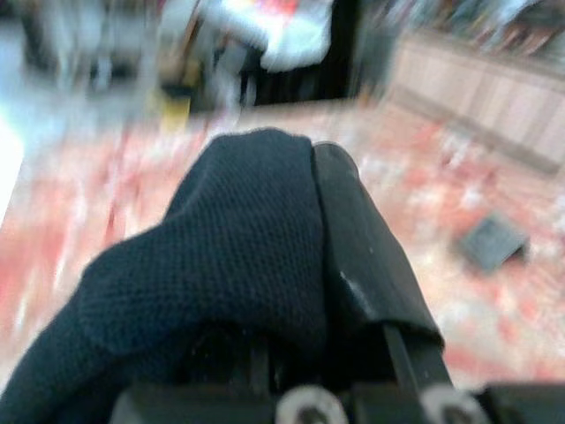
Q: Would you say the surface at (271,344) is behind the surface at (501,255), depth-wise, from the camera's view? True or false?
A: False.
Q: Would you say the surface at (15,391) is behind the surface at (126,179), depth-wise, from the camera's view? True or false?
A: False.
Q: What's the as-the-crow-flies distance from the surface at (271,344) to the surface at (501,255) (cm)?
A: 42.2
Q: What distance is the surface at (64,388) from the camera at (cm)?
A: 7.3
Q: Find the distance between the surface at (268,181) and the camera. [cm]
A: 6.7
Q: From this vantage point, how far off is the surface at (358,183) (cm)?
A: 8.7
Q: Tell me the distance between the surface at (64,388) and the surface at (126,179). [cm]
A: 52.4
